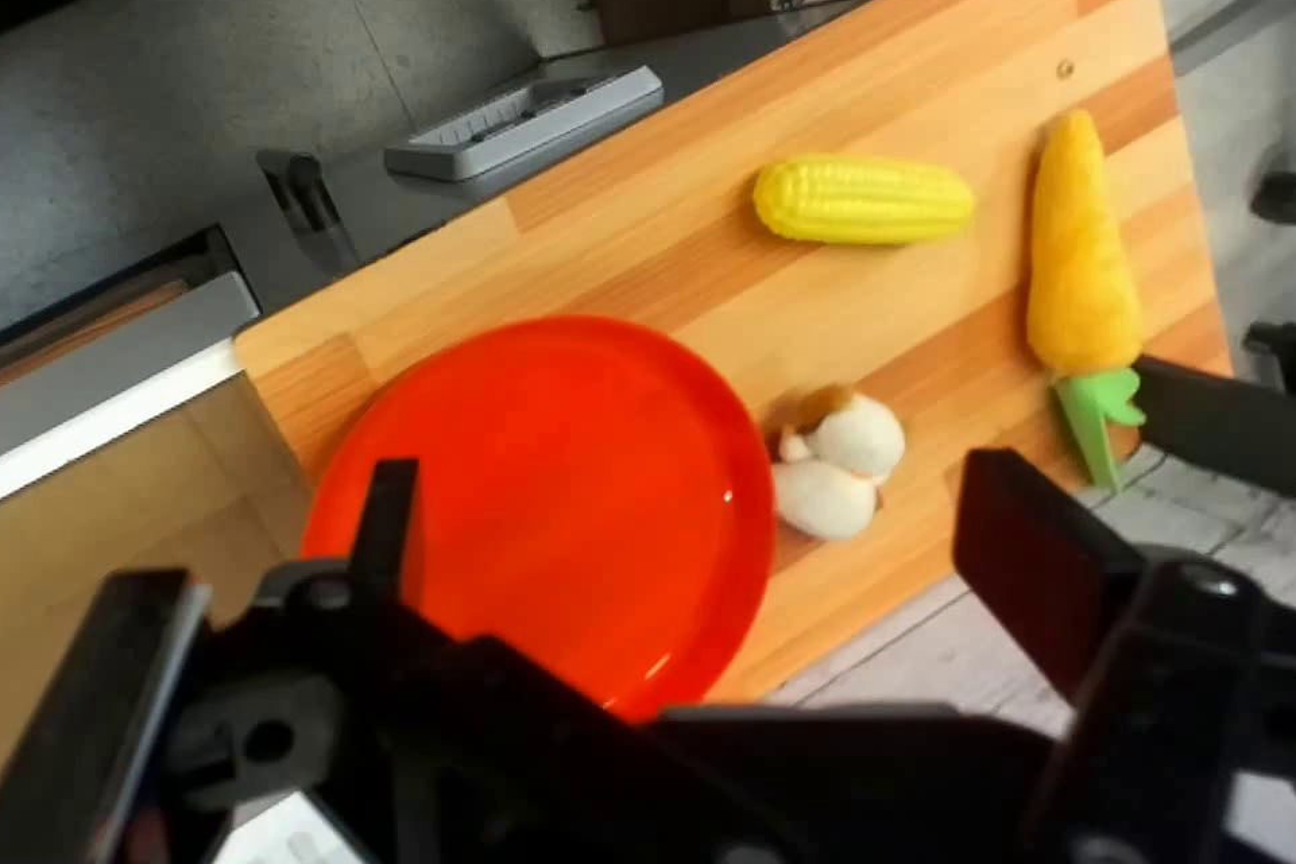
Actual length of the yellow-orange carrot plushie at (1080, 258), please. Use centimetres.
16.8 centimetres.

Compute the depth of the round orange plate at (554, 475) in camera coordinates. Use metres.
0.369 metres.

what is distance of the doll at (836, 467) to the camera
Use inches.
14.8 inches.

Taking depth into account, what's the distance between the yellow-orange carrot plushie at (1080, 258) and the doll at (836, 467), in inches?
5.2 inches.

